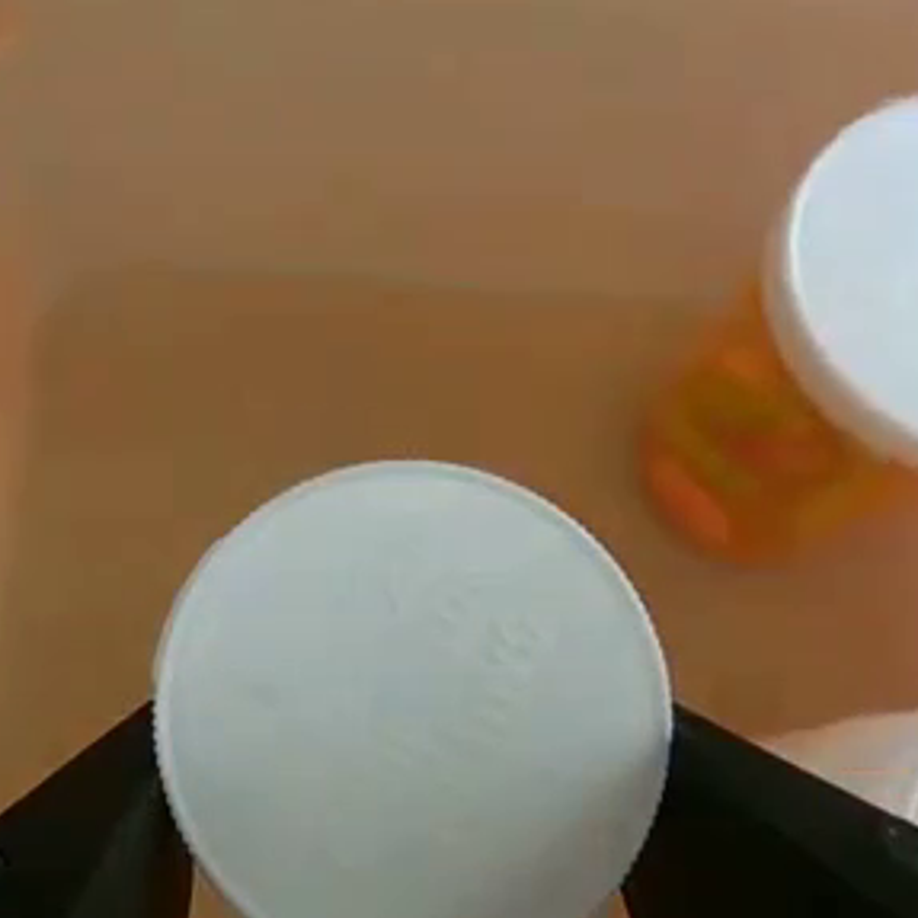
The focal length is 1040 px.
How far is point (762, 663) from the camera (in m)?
0.171
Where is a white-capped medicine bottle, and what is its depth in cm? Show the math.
Location: (417, 711)
Opposite edges: (155, 722), (670, 722)
Size in pixels = 670 - 155 = 515 px
True size ≈ 4.6 cm
Distance = focal length × true size / size in pixels = 1040 × 4.6 / 515 = 9.3 cm
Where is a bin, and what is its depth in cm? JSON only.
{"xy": [359, 369], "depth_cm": 18.0}
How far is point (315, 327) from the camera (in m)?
0.182
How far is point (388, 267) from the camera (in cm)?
18.3
